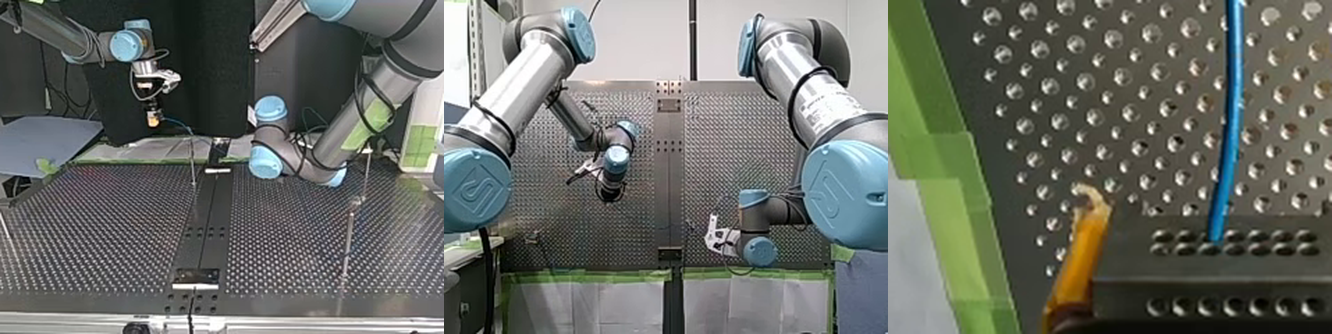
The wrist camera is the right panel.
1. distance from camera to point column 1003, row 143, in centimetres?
42.5 cm
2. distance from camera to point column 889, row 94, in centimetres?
43.1 cm
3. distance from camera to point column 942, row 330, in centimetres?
49.8 cm
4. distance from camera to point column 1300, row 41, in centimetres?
35.5 cm
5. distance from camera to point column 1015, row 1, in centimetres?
38.7 cm
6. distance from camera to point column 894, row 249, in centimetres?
48.0 cm
